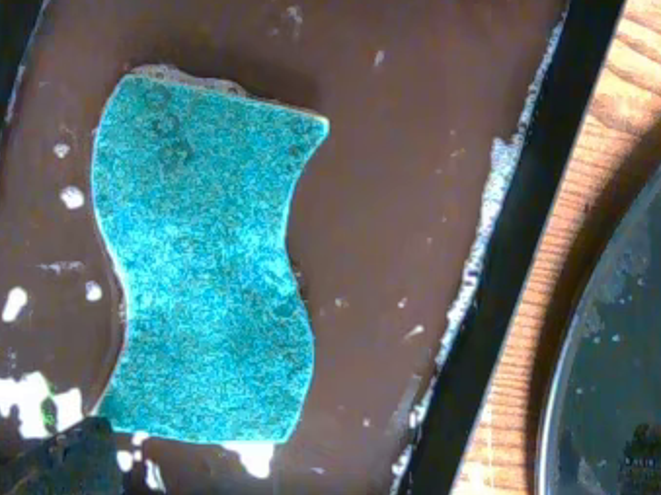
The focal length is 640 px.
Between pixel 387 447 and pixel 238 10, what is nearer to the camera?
pixel 238 10

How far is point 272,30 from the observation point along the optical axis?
22.2 cm

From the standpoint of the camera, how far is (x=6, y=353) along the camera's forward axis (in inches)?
8.67

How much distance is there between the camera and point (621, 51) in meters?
0.259

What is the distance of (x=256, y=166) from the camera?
228 millimetres

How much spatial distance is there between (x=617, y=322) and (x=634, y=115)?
0.091 metres

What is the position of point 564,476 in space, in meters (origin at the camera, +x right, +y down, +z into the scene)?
(0.103, 0.101, 0.275)

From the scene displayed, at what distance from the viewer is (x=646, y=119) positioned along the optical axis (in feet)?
0.875

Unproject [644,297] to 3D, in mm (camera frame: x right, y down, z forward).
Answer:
(139, 22, 272)

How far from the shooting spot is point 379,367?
0.819ft

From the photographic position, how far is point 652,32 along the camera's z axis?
0.261m

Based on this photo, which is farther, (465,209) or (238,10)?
(465,209)

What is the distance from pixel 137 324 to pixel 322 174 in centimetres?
8.4

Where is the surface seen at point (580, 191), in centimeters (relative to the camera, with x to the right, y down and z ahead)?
(10.7, -2.4, 26.5)

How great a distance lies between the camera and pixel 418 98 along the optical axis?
237 mm

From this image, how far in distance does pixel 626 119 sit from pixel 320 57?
0.137 metres

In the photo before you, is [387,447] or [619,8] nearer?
[619,8]

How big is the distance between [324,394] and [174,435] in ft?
0.186

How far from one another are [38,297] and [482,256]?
0.162 meters

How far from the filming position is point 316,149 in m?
0.232

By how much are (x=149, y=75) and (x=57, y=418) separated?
0.402 feet
